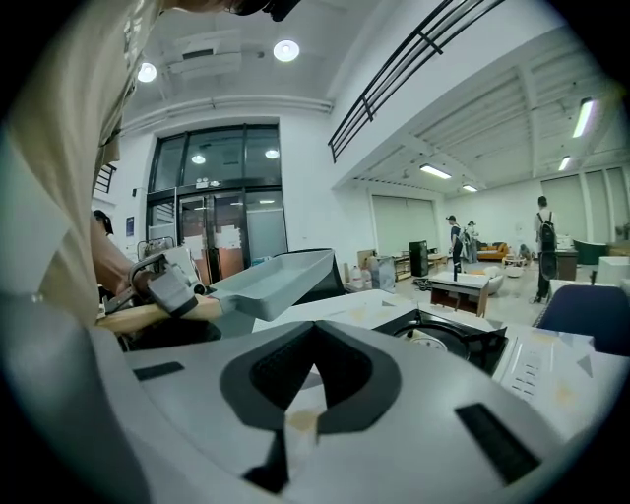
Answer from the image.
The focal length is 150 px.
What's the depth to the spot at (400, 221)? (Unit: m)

4.18

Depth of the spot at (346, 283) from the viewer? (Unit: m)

3.59

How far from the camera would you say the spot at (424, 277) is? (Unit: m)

3.62

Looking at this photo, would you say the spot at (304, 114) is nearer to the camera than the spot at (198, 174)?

no

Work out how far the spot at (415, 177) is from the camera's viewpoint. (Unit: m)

3.51

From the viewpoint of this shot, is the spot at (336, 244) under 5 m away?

yes

